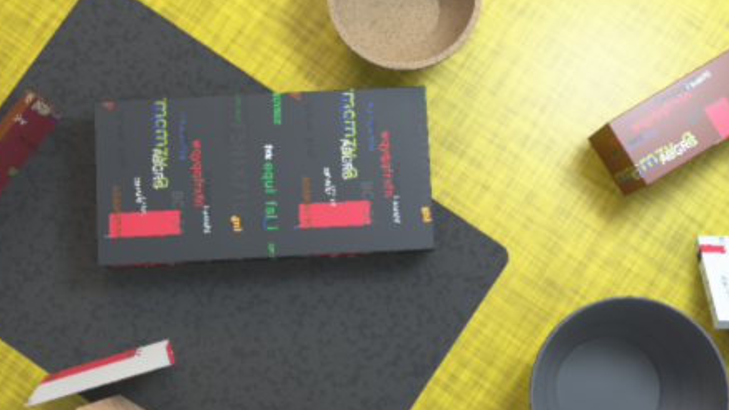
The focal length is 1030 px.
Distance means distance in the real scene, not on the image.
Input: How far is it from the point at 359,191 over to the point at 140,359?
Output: About 7.2 inches
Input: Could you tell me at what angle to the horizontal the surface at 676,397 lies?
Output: About 54°
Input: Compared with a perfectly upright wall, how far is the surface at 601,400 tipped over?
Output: About 90°
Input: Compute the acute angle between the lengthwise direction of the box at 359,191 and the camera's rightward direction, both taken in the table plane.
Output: About 3°
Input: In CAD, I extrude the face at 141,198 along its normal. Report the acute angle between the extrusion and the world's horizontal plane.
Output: About 90°
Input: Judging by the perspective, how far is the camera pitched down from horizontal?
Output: About 84°
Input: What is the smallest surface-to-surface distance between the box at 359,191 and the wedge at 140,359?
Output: About 2.0 inches
